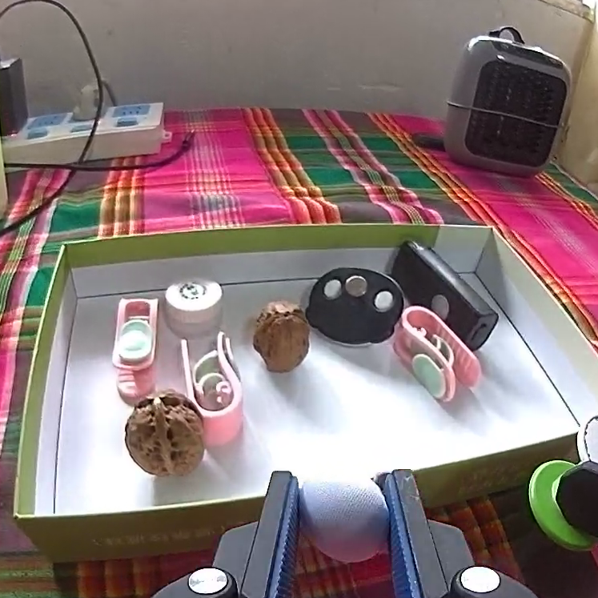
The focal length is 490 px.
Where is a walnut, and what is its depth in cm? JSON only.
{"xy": [164, 428], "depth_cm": 15.5}
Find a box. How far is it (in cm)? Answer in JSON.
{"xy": [351, 414], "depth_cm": 21.1}
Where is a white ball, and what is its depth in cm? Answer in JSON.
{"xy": [342, 515], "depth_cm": 10.7}
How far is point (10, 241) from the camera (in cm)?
26.5
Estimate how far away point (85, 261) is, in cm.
21.9
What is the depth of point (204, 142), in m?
0.40
